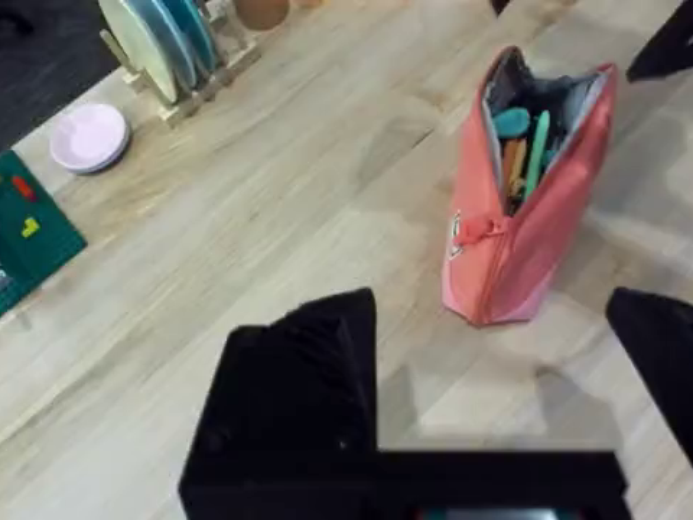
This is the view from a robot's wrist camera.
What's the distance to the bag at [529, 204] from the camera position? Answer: 36.7 centimetres
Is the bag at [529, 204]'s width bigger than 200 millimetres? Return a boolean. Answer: False
